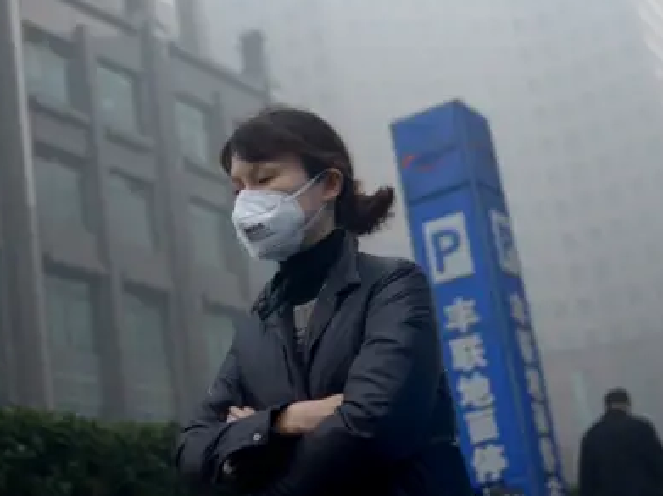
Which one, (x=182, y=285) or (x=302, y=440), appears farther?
(x=182, y=285)

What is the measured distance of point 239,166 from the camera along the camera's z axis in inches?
84.1

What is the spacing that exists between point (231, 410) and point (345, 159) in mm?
563

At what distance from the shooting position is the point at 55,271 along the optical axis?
1999 centimetres

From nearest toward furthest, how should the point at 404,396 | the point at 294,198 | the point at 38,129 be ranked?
the point at 404,396 → the point at 294,198 → the point at 38,129

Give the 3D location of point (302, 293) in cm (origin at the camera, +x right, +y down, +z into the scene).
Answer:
(-6, 9, 207)

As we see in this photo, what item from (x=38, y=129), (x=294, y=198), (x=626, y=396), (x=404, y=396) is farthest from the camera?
(x=38, y=129)

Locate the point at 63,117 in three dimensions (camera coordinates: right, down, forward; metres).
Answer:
(-5.39, -2.64, 21.23)

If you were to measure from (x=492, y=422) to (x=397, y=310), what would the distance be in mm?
5352

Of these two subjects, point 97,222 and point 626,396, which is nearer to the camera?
point 626,396

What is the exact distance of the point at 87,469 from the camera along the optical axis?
21.7 feet

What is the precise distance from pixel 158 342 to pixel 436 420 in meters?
21.1

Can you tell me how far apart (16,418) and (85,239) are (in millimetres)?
15079

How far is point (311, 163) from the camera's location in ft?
6.95

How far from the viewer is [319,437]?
1.73 metres

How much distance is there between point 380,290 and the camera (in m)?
1.92

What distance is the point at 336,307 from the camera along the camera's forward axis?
1.95 meters

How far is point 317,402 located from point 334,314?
202 mm

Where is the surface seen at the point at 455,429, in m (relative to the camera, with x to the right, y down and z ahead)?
(0.23, 0.34, 1.94)

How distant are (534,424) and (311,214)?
5.31 m

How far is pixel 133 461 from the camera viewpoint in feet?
22.6

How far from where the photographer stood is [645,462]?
256 inches

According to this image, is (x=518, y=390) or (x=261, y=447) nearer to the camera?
(x=261, y=447)
